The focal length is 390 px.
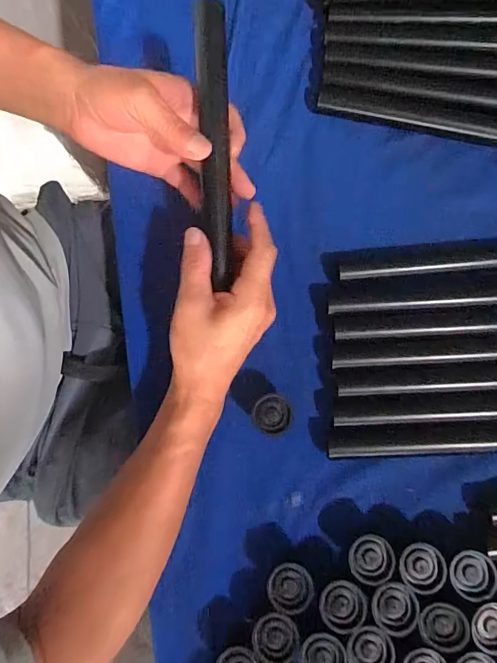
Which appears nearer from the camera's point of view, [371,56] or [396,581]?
[396,581]

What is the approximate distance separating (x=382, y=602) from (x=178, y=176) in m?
0.389

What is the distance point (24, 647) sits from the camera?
0.273 metres

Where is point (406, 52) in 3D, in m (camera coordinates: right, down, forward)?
(0.164, -0.290, 0.383)

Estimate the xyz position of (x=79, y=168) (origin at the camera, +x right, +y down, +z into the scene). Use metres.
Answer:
(-0.447, -0.438, 1.030)

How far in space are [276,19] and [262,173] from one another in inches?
7.55

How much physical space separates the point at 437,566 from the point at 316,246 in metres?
0.288

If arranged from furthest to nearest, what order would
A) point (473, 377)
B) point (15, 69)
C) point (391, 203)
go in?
1. point (391, 203)
2. point (473, 377)
3. point (15, 69)

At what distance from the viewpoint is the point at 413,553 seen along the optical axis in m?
0.304

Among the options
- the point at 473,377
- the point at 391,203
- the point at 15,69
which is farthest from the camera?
the point at 391,203

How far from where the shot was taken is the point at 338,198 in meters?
0.382

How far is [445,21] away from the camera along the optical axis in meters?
0.385

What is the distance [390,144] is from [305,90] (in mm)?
109

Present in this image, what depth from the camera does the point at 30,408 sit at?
336 millimetres

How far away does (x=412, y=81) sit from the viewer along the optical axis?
0.379m

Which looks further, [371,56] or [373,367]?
[371,56]

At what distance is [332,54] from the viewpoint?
1.296ft

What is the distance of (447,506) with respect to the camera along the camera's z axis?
1.089 ft

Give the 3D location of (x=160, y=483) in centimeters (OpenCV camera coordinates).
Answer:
(-6.5, 11.3, 29.7)

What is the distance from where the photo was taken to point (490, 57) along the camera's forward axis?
0.373 metres

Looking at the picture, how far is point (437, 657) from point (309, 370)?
23.0cm

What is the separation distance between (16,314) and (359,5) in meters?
0.457

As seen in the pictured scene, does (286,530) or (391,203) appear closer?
(286,530)
